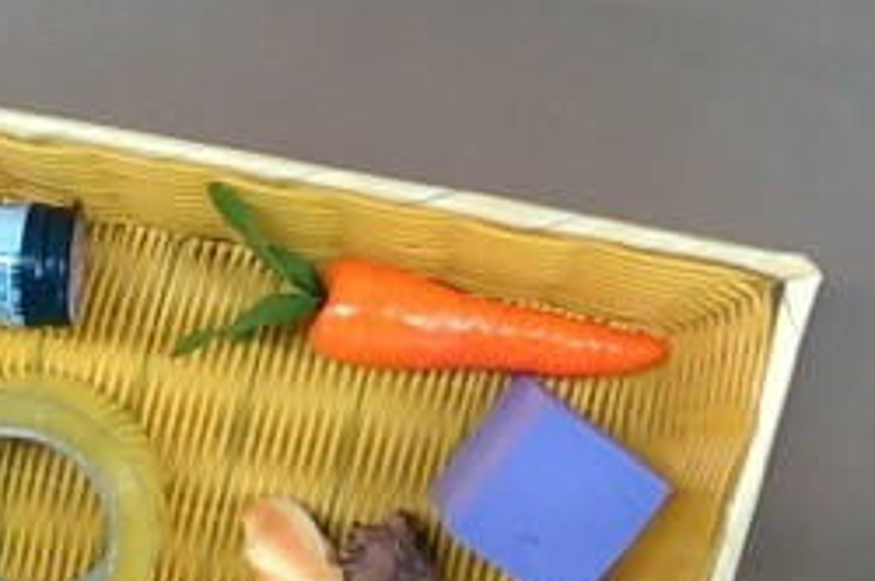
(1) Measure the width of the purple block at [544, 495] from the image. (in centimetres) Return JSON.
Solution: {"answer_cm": 7.1}
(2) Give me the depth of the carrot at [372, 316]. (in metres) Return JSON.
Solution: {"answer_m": 0.513}
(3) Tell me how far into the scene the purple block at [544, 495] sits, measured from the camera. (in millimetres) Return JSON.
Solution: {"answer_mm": 496}
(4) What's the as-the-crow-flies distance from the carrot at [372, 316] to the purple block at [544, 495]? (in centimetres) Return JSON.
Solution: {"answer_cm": 9.2}
